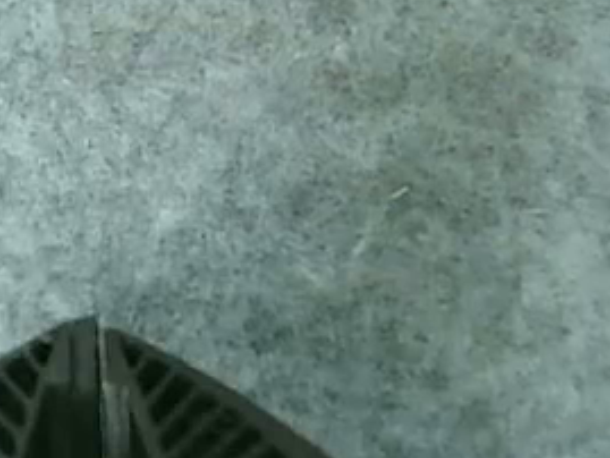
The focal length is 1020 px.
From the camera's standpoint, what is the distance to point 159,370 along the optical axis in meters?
0.12

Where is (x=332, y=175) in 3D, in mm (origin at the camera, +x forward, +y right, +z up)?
(179, 5, 9)

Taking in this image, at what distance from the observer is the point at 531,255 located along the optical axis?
0.18m

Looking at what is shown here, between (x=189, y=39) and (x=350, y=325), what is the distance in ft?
0.19

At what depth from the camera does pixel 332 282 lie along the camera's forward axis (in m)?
0.17

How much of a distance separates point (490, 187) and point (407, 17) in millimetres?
35

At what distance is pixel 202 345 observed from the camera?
166 mm

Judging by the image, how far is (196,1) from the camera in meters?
0.18

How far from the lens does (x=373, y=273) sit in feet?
0.57

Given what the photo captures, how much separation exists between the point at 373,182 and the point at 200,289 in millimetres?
36

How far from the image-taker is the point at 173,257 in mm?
170

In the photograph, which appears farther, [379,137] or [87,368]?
[379,137]

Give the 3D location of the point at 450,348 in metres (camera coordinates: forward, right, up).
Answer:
(0.173, 0.023, -0.019)

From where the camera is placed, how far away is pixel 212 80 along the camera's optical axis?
0.591 feet

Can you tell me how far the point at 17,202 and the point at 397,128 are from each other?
6.8cm

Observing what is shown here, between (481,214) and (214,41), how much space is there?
5.6 cm

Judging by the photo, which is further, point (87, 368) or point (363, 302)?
point (363, 302)

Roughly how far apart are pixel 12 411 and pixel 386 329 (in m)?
0.08

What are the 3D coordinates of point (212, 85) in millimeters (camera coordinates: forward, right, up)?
(180, -16, 26)

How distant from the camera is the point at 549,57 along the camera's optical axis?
0.19 m
